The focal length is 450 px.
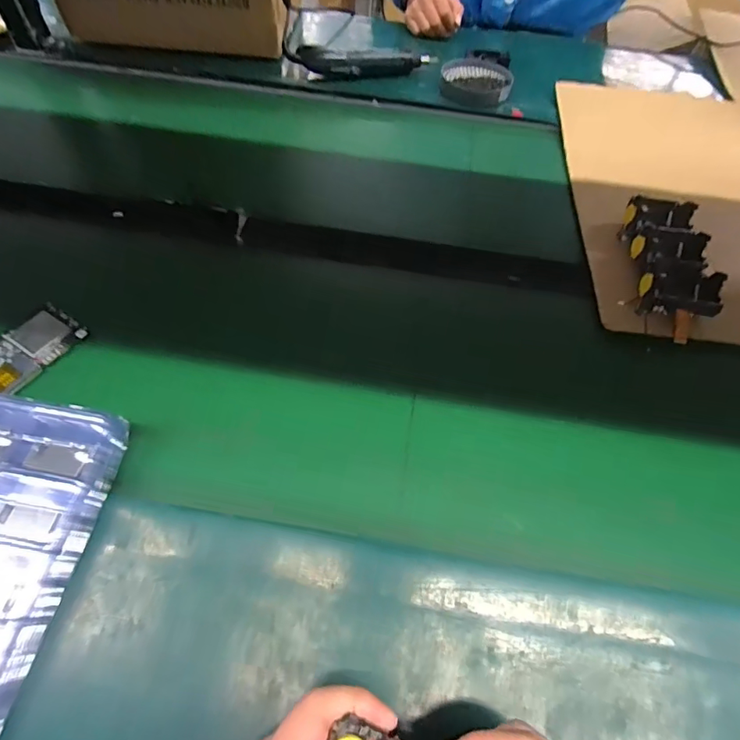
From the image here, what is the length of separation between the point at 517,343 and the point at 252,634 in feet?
1.658

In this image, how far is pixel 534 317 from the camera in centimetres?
64.4

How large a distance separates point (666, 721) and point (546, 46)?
1.229m

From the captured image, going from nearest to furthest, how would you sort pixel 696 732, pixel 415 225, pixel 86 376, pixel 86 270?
1. pixel 696 732
2. pixel 86 376
3. pixel 86 270
4. pixel 415 225

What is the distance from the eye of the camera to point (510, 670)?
12.18 inches

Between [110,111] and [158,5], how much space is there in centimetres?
18.0

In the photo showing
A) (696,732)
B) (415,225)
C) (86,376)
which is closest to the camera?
(696,732)

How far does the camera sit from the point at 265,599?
1.066 feet

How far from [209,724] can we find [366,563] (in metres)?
0.138

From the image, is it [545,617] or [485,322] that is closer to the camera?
[545,617]

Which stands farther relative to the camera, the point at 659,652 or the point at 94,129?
the point at 94,129

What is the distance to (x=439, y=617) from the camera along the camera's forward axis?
0.323 metres

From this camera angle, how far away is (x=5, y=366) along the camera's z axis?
0.416m

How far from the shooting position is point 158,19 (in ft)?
2.332

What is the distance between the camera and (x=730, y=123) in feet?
2.349

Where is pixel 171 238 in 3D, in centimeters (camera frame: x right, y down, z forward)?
(-24.9, -16.5, 56.8)

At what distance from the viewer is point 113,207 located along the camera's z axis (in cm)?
53.4

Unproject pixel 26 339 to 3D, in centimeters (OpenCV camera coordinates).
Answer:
(-32.6, -2.9, 43.0)

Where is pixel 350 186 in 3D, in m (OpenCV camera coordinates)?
(-0.027, -0.258, 0.636)

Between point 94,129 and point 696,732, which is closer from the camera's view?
point 696,732

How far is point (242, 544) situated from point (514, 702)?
215 millimetres

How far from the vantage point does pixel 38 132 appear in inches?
26.25

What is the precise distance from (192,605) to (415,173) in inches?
22.37
